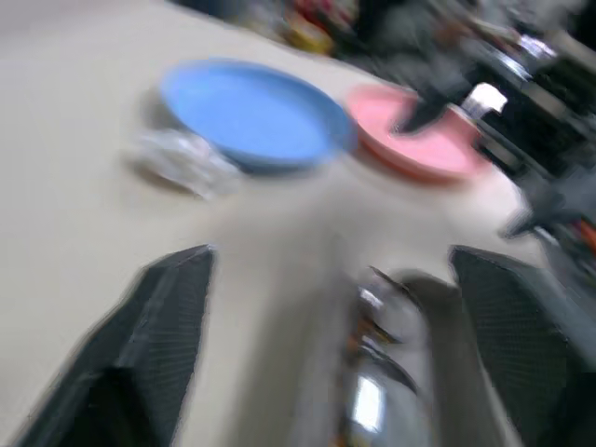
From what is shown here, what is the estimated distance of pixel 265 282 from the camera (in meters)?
0.246

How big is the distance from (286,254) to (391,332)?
0.296 ft

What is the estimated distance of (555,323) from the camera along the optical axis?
0.063 metres

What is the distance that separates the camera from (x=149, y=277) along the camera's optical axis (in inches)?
2.98

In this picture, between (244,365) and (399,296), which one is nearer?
(244,365)

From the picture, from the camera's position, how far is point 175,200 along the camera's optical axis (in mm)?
280

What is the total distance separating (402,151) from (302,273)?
0.806ft

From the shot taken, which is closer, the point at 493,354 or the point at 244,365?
the point at 493,354

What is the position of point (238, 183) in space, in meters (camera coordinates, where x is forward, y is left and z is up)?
(0.313, 0.051, 0.036)

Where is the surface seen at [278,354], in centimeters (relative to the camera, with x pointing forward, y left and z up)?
(21.1, 1.1, -7.3)

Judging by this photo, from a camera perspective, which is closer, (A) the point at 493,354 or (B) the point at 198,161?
(A) the point at 493,354

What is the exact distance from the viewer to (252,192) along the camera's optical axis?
31.0 cm

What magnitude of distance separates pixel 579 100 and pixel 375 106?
0.336 m

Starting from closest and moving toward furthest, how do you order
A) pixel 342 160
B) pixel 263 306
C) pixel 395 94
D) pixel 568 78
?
pixel 568 78, pixel 263 306, pixel 342 160, pixel 395 94

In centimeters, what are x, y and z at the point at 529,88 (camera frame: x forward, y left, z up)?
(18.8, -12.0, 7.2)

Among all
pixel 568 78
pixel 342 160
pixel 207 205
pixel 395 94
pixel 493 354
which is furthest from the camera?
pixel 395 94

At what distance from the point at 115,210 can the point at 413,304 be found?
21.6 centimetres

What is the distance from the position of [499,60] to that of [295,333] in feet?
0.620

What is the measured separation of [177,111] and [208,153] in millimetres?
77

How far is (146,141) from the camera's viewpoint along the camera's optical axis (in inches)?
11.29

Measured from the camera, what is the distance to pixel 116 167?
0.289 meters

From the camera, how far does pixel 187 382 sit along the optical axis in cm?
8.0

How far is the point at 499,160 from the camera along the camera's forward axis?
21.9cm
